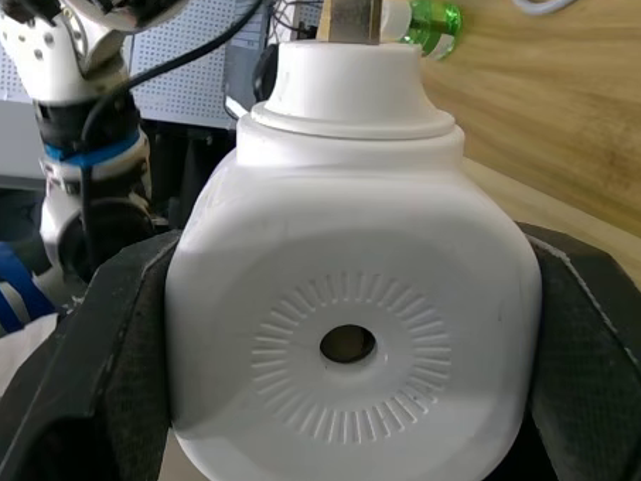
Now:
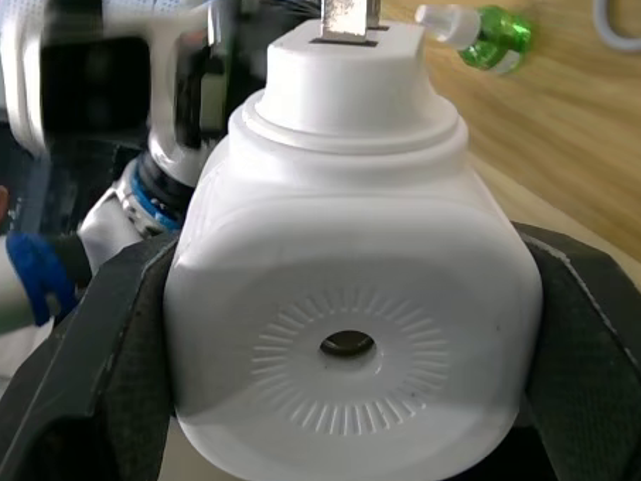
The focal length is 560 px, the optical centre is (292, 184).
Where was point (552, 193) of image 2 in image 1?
[495, 160]
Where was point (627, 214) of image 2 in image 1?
[560, 165]
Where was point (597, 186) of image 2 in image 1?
[532, 144]
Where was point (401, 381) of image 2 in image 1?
moved
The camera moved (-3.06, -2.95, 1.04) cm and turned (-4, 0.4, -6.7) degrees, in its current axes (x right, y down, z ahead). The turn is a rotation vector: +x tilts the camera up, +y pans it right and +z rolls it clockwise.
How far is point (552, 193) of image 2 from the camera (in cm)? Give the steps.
In image 1: (495, 160)
Lens distortion: small
With the camera's turn undone = (495, 160) rotated by (4, -0.4, 6.7) degrees = (495, 145)
Parallax in x = 495 - 552 = -57 px
Pixels from centre = 495 - 292 = 203 px
Depth = (focal length × move right - pixels from centre × move ahead) / parallax = (560 × (-3.06) - 203 × 1.04) / (-57) = (-1713.6 - 211.12) / (-57) = -1924.72 / (-57) = 33.8 cm
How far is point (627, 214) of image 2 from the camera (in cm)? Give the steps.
In image 1: (560, 165)
Lens distortion: small
With the camera's turn undone = (560, 165) rotated by (4, -0.4, 6.7) degrees = (559, 157)
Parallax in x = 559 - 627 = -68 px
Pixels from centre = 559 - 292 = 267 px
Depth = (focal length × move right - pixels from centre × move ahead) / parallax = (560 × (-3.06) - 267 × 1.04) / (-68) = (-1713.6 - 277.68) / (-68) = -1991.28 / (-68) = 29.3 cm
